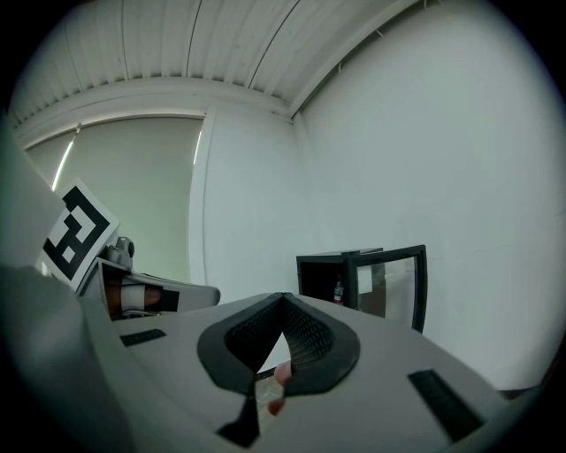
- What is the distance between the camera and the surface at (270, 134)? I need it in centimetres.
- 123.9 centimeters
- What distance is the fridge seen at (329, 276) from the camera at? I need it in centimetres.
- 85.0 centimeters
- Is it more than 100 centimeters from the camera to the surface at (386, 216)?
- No
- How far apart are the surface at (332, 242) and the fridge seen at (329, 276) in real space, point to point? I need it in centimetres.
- 30.8 centimeters
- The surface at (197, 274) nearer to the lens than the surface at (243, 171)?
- Yes
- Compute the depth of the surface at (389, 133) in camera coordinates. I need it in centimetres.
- 63.1 centimeters
